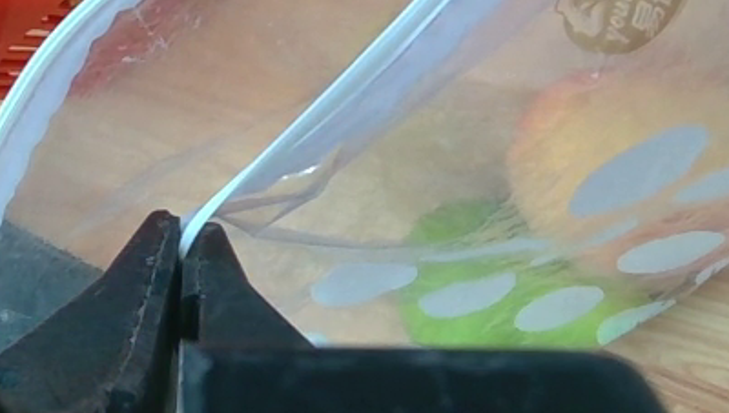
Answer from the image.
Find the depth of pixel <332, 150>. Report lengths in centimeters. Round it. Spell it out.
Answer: thirteen centimetres
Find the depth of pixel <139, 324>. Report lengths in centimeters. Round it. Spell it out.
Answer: nine centimetres
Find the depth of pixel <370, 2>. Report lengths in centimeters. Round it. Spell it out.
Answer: forty centimetres
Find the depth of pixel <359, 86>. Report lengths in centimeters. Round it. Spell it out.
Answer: twelve centimetres
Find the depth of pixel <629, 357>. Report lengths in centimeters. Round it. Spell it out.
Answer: thirty-five centimetres
